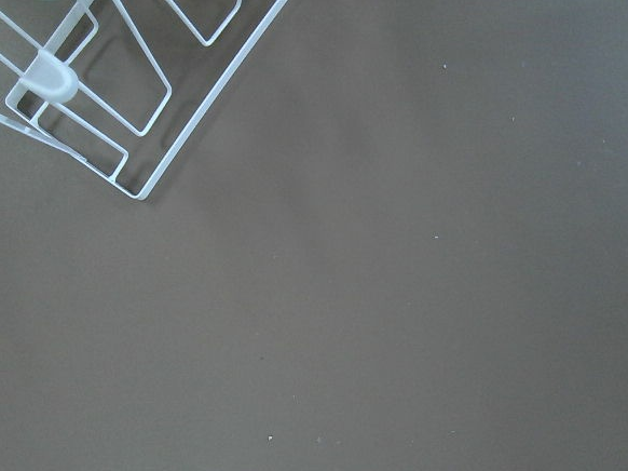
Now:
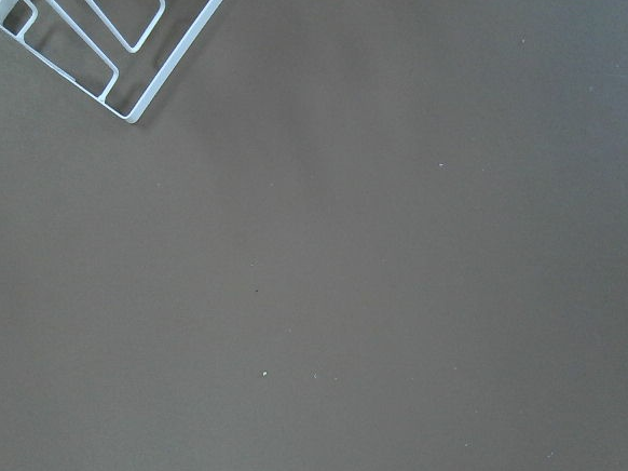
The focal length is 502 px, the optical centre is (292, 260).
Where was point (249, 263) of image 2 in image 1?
[255, 332]
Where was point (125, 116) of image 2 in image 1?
[135, 195]
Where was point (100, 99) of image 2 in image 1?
[111, 180]
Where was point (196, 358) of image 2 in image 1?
[205, 424]
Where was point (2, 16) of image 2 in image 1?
[16, 101]
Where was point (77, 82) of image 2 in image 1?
[88, 162]
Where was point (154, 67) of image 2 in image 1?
[163, 147]
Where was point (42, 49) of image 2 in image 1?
[55, 130]
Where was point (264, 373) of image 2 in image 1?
[270, 437]
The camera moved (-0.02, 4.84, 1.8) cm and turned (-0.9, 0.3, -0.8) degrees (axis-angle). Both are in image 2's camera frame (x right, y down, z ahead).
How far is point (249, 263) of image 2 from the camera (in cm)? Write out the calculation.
Same point in image 1: (255, 332)
Lens distortion: small
Corrected for the turn = (255, 332) rotated by (0.9, -0.3, 0.8) degrees = (251, 323)
Disparity in y = 323 − 263 = 60 px
Pixels from centre = 323 − 260 = 63 px
Depth = (focal length × move down − pixels from centre × move ahead) / disparity = (502 × 4.84 − 63 × 1.8) / 60 = (2429.68 − 113.4) / 60 = 2316.28 / 60 = 38.6 cm
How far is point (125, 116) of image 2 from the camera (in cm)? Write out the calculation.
Same point in image 1: (135, 195)
Lens distortion: small
Corrected for the turn = (135, 195) rotated by (0.9, -0.3, 0.8) degrees = (133, 185)
Disparity in y = 185 − 116 = 69 px
Pixels from centre = 185 − 260 = -75 px
Depth = (focal length × move down − pixels from centre × move ahead) / disparity = (502 × 4.84 − (-75) × 1.8) / 69 = (2429.68 − (-135)) / 69 = 2564.68 / 69 = 37.2 cm
